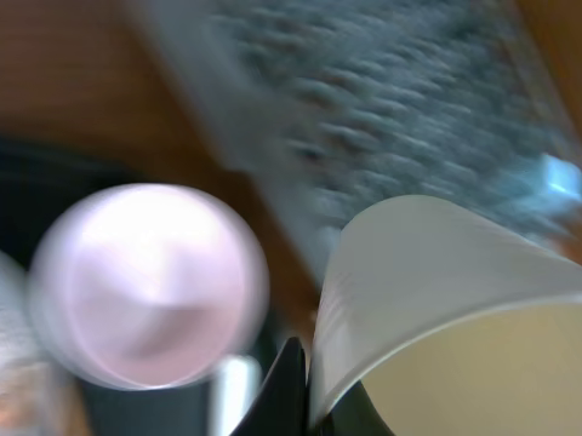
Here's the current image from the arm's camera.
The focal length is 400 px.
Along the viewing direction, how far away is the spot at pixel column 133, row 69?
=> 32.7 centimeters.
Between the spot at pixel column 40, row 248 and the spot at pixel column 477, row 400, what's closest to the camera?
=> The spot at pixel column 477, row 400.
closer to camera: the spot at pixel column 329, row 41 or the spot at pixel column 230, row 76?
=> The spot at pixel column 230, row 76.
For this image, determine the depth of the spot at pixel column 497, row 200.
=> 50.4 centimeters.
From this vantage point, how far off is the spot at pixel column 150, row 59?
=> 33.7 centimeters.
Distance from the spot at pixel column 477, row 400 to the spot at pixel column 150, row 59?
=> 33.9 centimeters.
